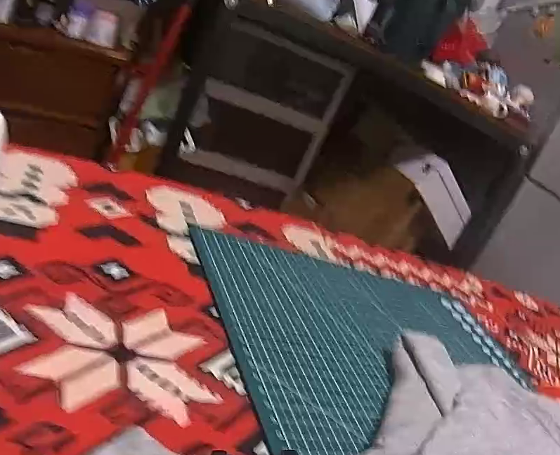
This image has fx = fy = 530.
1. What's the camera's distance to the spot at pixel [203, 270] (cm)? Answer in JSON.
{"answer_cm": 34.7}
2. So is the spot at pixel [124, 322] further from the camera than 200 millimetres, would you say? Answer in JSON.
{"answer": true}
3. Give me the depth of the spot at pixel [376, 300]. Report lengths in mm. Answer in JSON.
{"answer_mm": 430}
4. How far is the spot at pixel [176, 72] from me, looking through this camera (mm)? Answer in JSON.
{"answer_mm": 1254}
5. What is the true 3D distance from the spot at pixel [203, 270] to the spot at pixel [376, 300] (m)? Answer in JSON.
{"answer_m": 0.158}
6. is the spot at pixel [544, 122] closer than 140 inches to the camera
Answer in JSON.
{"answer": true}
